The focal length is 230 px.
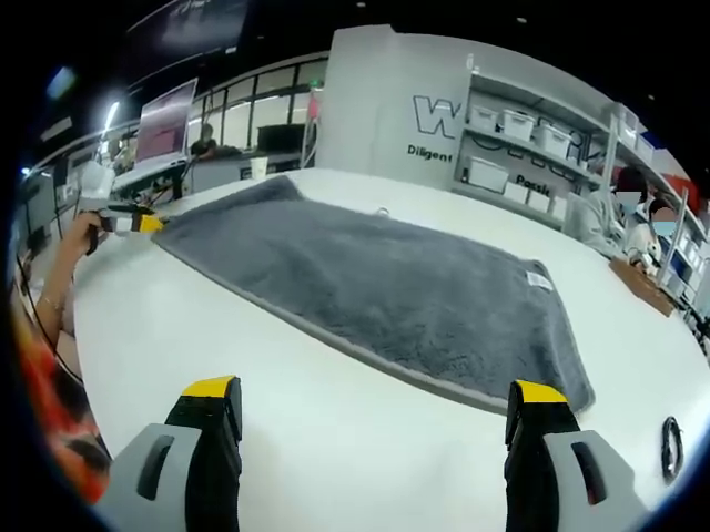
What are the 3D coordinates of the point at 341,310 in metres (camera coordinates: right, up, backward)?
(-0.024, -0.032, -0.212)

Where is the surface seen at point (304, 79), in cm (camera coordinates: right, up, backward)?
(-103.0, 322.8, -272.3)

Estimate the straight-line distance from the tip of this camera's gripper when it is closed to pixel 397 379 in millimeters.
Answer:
44

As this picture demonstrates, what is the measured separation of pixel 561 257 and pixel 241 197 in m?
0.820

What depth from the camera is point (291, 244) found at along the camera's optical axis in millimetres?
315

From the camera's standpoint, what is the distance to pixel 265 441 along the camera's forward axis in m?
0.107

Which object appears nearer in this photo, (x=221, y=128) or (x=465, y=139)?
(x=465, y=139)

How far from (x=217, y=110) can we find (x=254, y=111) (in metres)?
1.468

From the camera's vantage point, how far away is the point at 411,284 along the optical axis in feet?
0.867

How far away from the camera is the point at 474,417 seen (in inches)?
5.36

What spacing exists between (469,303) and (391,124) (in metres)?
2.731

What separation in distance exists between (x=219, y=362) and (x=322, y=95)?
3121mm

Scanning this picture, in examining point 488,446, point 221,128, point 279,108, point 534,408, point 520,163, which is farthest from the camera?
point 221,128

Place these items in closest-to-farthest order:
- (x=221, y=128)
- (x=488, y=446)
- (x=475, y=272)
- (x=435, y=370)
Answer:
(x=488, y=446) < (x=435, y=370) < (x=475, y=272) < (x=221, y=128)

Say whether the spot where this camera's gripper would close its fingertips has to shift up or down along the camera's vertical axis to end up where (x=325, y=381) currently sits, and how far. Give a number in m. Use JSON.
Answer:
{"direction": "down", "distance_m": 0.021}

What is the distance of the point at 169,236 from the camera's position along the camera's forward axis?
30.6 centimetres

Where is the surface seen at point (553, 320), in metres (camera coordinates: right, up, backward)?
(0.231, -0.056, -0.221)

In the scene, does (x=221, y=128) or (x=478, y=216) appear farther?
(x=221, y=128)

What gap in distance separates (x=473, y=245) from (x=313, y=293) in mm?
308

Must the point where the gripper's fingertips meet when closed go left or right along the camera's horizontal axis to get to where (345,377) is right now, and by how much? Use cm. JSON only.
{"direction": "left", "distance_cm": 2.7}

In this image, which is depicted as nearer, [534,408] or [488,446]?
[534,408]

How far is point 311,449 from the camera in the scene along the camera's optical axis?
0.359 feet

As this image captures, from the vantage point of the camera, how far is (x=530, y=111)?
5.250ft

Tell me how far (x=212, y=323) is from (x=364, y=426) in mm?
161

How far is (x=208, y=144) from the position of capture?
2271 millimetres

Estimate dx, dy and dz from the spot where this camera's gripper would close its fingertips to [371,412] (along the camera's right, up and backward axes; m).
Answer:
(-0.009, -0.036, -0.011)

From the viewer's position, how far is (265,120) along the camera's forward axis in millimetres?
3333
